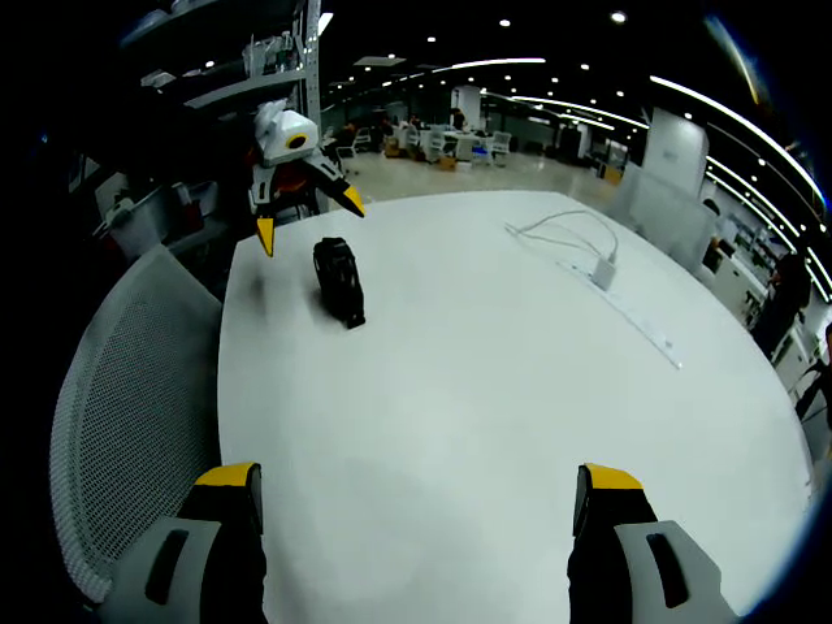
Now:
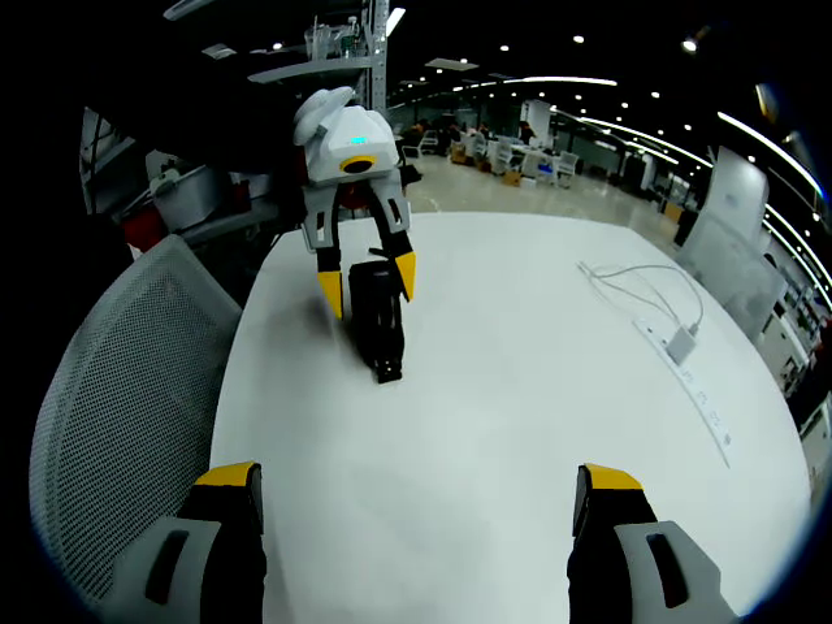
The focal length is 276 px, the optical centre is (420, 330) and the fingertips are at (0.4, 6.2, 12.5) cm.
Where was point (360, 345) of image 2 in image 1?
[329, 306]
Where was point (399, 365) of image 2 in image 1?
[362, 312]
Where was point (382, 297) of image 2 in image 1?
[342, 260]
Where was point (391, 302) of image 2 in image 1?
[350, 263]
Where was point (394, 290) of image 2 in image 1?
[351, 257]
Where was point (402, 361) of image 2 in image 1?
[364, 309]
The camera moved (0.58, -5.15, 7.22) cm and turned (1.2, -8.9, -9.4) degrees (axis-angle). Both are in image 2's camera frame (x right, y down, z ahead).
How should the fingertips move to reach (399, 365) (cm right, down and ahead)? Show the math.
Same point in image 1: (362, 312)
Lens distortion: small
With the camera's turn undone = (362, 312) rotated by (-1.2, 8.9, 9.4) degrees = (409, 313)
Disparity in y = 313 - 365 = -52 px
Pixels from centre = 313 - 330 = -17 px
Depth = (focal length × move down - pixels from centre × move ahead) / disparity = (276 × (-5.15) - (-17) × 7.22) / (-52) = (-1421.4 - (-122.74)) / (-52) = -1298.66 / (-52) = 25.0 cm
Right of the camera = (x - centre x) × depth / focal length = (399 - 420) × 25.0 / 276 = -1.9 cm
Down from the camera = (y - centre y) × depth / focal length = (365 - 330) × 25.0 / 276 = 3.2 cm
Offset = (right, down, depth) - fingertips = (-1.9, 3.2, 25.0) - (0.4, 6.2, 12.5) = (-2.3, -3.0, 12.5) cm
Is that point where the fingertips would close? no
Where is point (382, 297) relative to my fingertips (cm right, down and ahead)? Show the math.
Same point in image 1: (342, 260)
Lens distortion: too large to triangulate
Depth by eye ≈ 24.1 cm
Right of the camera = (x - centre x) × depth / focal length = (382 - 420) × 24.1 / 276 = -3.3 cm
Down from the camera = (y - centre y) × depth / focal length = (297 - 330) × 24.1 / 276 = -2.9 cm
Offset = (right, down, depth) - fingertips = (-3.3, -2.9, 24.1) - (0.4, 6.2, 12.5) = (-3.7, -9.1, 11.6) cm
Is that point where the fingertips would close? no
